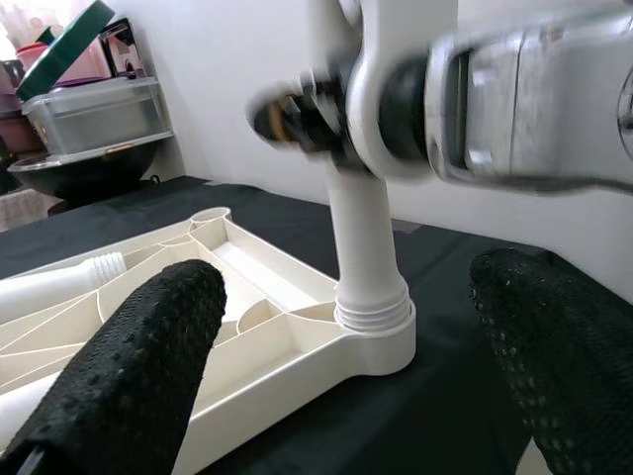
distance from camera to the point at (127, 249)?
Approximately 45.4 centimeters.

Depth-wise, which is further back, the point at (148, 372) or the upright leg seen at (365, 246)?
The upright leg seen at (365, 246).

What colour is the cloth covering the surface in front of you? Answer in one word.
Black

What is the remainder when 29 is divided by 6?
The remainder is 5.

Please tell me the depth of the point at (68, 143) as seen from the camera.
Approximately 83.4 centimeters.

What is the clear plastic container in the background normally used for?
Storing things

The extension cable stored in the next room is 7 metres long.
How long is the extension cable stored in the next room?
The extension cable is 7 metres long.

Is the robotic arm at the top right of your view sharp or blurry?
Blurry, apparently from motion

Would the point at (242, 436) be farther from the viewpoint than the point at (462, 150)? (yes/no)
Yes.

